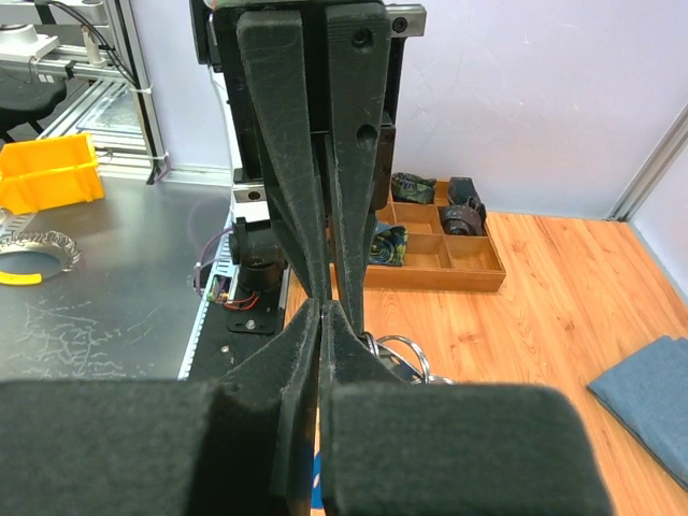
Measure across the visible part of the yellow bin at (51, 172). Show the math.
True size ≈ 13.0 cm
Opposite edges: (41, 140), (53, 207)
Apparent size = √((53 − 41)² + (207 − 140)²) = 68 px
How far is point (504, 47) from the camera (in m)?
0.714
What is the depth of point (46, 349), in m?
0.565
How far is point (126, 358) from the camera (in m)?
0.569
